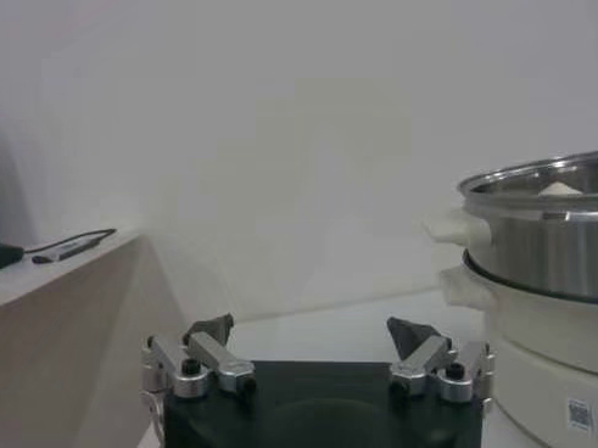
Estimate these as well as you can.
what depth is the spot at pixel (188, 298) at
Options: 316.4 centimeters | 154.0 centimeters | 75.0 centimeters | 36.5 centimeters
75.0 centimeters
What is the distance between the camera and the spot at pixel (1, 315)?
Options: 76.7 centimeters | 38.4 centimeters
76.7 centimeters
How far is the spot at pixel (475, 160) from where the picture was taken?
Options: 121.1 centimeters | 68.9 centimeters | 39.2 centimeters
68.9 centimeters
